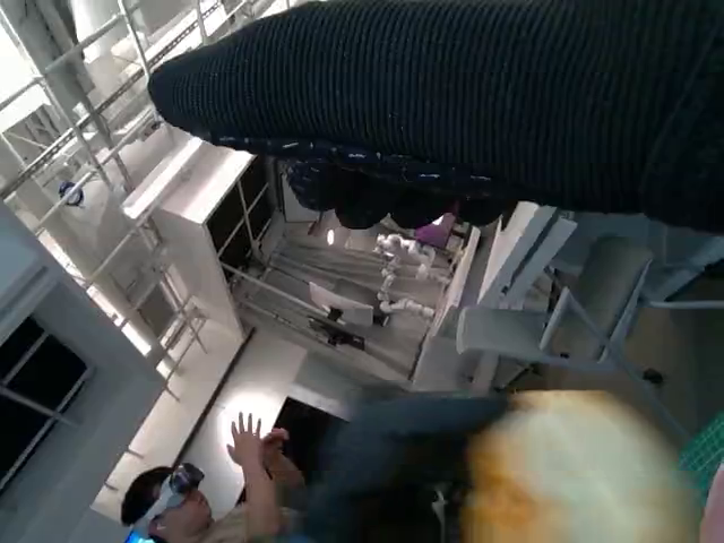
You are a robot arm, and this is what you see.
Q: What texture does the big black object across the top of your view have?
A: It has a ribbed texture of fine parallel ridges.
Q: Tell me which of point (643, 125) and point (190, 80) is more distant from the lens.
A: Point (190, 80).
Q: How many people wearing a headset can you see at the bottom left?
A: Just one.
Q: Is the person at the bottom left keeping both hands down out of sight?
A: No, their hands are raised in front of them.
